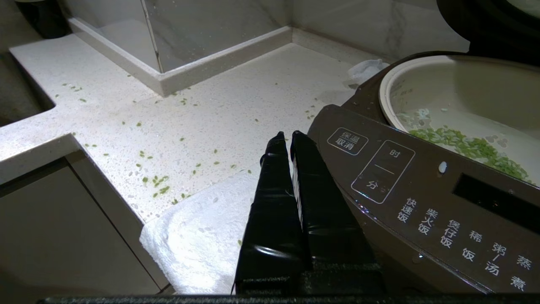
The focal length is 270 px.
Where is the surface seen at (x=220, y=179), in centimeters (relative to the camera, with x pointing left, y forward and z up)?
(8.1, 40.6, -3.9)

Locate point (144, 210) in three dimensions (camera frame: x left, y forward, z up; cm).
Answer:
(17.6, 36.7, -7.7)

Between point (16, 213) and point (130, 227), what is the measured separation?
25.1 centimetres

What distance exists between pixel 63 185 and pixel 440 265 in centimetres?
62.9

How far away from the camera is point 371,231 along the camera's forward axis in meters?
0.155

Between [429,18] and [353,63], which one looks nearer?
[429,18]

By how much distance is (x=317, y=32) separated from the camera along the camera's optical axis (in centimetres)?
72.7

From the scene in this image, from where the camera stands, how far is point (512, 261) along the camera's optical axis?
0.137 meters

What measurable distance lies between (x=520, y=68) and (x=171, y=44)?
542 millimetres

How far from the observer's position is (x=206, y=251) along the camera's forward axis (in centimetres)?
31.9

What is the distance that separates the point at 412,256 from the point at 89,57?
0.815m

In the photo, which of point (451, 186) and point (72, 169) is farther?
point (72, 169)

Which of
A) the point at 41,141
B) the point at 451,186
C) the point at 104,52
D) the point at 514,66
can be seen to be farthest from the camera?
the point at 104,52

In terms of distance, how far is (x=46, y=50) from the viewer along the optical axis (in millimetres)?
698

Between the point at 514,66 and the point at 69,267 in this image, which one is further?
the point at 69,267

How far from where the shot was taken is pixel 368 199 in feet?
0.531

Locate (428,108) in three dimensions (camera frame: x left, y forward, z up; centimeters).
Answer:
(-20.7, 36.9, 6.1)

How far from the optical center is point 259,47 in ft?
2.290

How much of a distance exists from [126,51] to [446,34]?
679 mm

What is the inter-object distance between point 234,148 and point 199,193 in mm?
106

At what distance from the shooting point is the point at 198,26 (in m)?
0.556

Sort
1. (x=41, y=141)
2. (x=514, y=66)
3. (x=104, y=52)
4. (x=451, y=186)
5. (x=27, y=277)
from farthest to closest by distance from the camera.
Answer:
1. (x=104, y=52)
2. (x=27, y=277)
3. (x=41, y=141)
4. (x=514, y=66)
5. (x=451, y=186)

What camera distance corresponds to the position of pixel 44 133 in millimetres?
472
